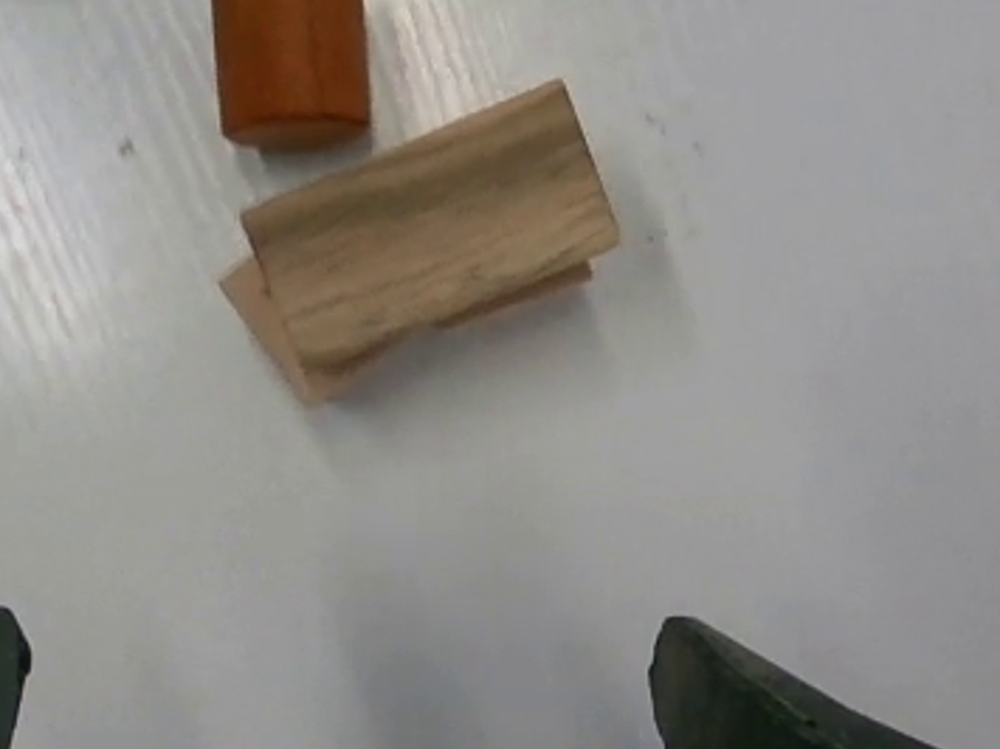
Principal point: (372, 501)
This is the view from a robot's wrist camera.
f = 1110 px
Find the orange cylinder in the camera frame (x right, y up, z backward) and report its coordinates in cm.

(-1.5, 8.7, -20.2)

